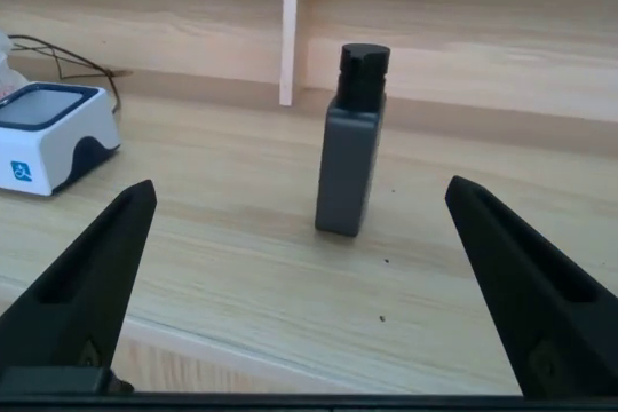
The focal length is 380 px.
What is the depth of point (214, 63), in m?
0.60
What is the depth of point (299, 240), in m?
0.28
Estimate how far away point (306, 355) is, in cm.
20.2
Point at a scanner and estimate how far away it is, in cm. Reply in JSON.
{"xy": [32, 153], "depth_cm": 29.8}
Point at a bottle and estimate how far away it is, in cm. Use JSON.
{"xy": [353, 144], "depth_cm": 24.4}
